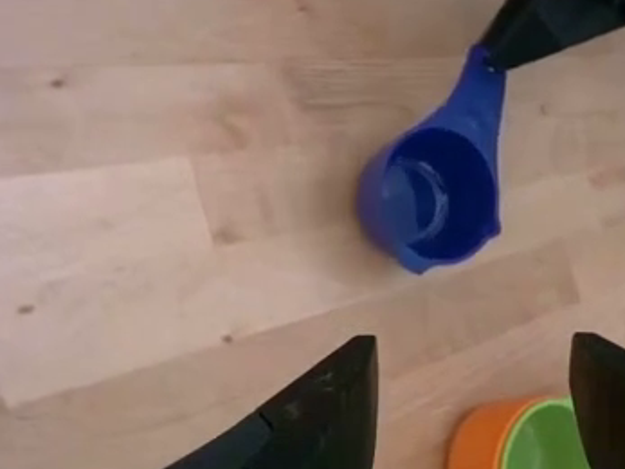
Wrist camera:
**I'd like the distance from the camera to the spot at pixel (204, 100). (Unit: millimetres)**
~319 mm.

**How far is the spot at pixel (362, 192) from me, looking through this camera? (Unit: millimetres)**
~338 mm.

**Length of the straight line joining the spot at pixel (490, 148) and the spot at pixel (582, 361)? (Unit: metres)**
~0.242 m.

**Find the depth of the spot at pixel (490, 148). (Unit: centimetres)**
~31.5 cm.

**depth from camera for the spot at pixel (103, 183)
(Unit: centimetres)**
~29.2 cm.

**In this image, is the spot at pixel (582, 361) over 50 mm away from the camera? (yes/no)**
Yes.

